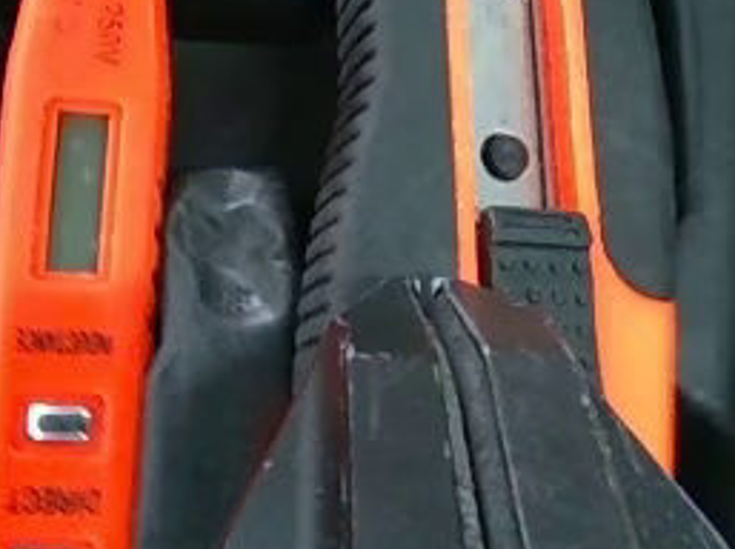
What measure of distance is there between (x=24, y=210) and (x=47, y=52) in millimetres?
17

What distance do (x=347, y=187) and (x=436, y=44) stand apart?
0.018 m

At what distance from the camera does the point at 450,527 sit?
0.064 m

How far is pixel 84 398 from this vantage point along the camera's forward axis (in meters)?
0.111

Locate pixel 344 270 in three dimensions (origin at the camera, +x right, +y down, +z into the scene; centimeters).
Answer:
(-0.2, 0.0, 10.8)

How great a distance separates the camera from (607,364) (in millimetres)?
114

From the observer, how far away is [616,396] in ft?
0.372

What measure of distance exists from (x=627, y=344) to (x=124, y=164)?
5.4cm

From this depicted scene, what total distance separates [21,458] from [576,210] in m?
0.060

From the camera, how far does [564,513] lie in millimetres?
65

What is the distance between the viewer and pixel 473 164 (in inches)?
4.42

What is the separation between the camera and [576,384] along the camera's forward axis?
76mm

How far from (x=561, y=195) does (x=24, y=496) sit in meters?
0.061

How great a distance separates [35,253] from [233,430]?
0.027 m

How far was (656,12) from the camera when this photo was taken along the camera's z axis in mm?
129

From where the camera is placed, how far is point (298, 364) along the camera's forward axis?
11.3 centimetres

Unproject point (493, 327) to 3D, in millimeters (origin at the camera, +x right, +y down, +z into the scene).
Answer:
(9, 4, 87)

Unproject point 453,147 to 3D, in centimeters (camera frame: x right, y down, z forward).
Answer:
(0.8, -1.3, 11.2)
